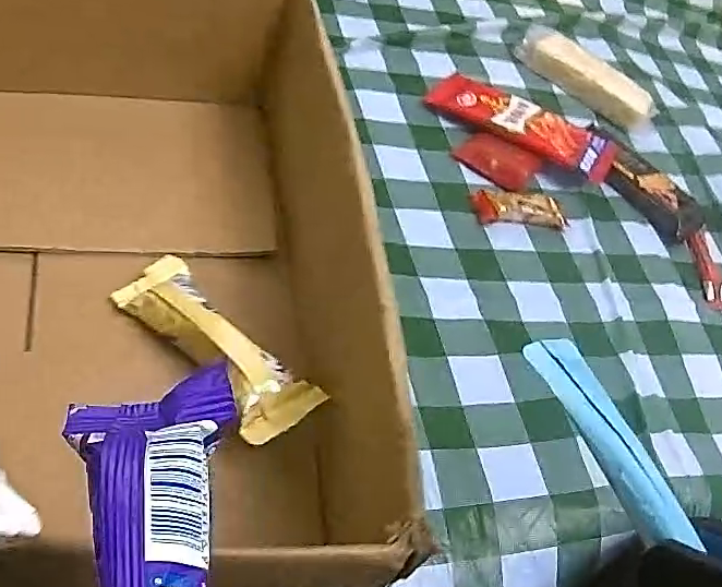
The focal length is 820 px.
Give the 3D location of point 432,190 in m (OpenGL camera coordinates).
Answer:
(0.049, 0.069, -0.541)

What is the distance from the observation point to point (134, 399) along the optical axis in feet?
1.166

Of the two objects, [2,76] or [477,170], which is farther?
[477,170]

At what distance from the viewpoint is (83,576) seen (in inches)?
8.68

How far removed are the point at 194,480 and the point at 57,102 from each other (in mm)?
386

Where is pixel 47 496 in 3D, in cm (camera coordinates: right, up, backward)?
(-13.0, -8.5, -31.4)

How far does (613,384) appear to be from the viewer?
1.544 feet

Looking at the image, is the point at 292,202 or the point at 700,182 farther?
the point at 700,182

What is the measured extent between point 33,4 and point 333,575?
1.173 ft

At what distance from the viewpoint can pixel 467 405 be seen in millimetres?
432

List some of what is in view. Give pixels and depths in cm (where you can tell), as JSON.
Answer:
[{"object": "open cardboard box", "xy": [5, 559], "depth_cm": 20.6}, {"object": "purple snack bar", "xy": [153, 539], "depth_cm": 13.7}, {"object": "yellow wrapped bar", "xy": [217, 342]}, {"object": "green-and-white checkered cloth", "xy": [670, 361], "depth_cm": 50.1}]

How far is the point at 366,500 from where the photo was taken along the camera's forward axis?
0.941ft

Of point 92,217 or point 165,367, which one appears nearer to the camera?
point 165,367

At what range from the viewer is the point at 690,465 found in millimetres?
442

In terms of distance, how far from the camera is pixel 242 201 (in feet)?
1.467

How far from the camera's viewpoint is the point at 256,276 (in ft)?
1.370

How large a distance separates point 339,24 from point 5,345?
1.314 feet
